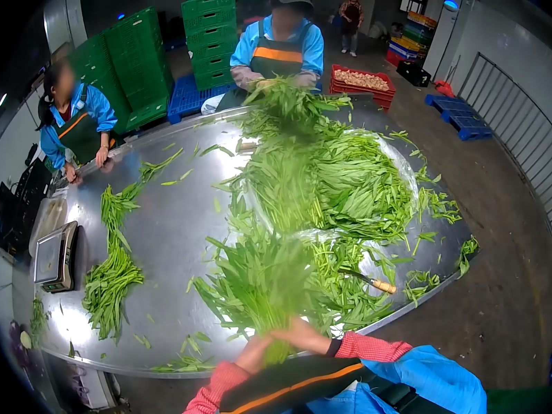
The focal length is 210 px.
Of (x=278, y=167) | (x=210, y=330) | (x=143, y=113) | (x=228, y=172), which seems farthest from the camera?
(x=143, y=113)

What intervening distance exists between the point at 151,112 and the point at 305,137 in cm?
225.9

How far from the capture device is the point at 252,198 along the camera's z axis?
734 mm

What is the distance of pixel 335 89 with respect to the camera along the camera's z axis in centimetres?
154.4

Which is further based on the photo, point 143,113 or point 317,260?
point 143,113

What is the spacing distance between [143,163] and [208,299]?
2.433 ft

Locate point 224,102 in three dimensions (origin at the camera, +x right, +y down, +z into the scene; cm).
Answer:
(-28.2, -54.1, 99.0)

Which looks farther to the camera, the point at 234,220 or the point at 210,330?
the point at 234,220

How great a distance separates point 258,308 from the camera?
475 millimetres

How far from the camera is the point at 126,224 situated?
29.06 inches

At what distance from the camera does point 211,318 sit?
55.9 centimetres

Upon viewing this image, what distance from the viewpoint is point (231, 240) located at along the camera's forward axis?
2.253ft

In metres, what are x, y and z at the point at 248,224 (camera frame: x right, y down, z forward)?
(-0.093, 0.058, 0.714)

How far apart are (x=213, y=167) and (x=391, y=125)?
0.917 metres

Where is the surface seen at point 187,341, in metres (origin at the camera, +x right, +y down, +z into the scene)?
(-0.289, 0.414, 0.520)

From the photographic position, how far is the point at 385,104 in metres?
1.570

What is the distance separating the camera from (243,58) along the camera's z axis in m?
0.847

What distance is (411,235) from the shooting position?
0.646 m

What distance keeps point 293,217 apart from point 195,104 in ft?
7.246

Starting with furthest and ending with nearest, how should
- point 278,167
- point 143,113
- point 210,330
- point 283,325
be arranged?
point 143,113 → point 278,167 → point 210,330 → point 283,325

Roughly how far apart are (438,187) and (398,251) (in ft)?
1.409

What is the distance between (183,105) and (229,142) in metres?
1.792

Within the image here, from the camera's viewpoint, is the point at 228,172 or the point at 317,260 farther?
the point at 228,172
